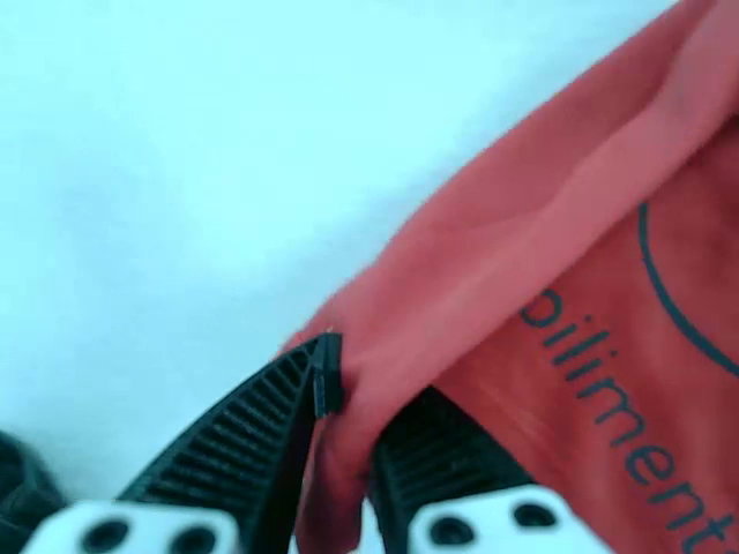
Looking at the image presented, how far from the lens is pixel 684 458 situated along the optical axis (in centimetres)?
15.0

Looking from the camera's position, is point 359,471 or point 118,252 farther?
point 118,252

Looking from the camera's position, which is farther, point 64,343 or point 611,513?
point 64,343

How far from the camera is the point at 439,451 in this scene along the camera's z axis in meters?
0.09

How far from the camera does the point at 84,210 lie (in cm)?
20.2

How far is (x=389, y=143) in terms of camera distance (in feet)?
0.57

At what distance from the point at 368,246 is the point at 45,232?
132mm

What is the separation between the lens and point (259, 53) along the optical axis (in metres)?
0.18

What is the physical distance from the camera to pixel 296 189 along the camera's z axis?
18.2cm

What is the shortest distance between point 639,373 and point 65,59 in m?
0.23

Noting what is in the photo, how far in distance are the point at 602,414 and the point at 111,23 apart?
0.22 metres

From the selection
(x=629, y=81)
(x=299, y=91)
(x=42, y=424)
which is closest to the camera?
(x=629, y=81)

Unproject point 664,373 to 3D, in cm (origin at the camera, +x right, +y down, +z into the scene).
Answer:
(8.5, 2.7, 15.1)

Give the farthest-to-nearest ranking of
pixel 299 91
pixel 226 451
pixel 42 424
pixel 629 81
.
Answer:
1. pixel 42 424
2. pixel 299 91
3. pixel 629 81
4. pixel 226 451

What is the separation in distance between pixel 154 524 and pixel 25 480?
6.54 inches

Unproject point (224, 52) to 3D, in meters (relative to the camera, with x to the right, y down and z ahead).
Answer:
(-0.051, -0.080, 0.186)

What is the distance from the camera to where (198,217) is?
191mm

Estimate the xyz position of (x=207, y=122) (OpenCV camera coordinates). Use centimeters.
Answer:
(-5.8, -5.6, 18.9)

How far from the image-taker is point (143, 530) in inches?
2.79

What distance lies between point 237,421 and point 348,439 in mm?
24

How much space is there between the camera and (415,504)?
8.3 centimetres

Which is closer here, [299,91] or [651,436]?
[651,436]

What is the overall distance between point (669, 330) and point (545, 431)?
4.6 cm
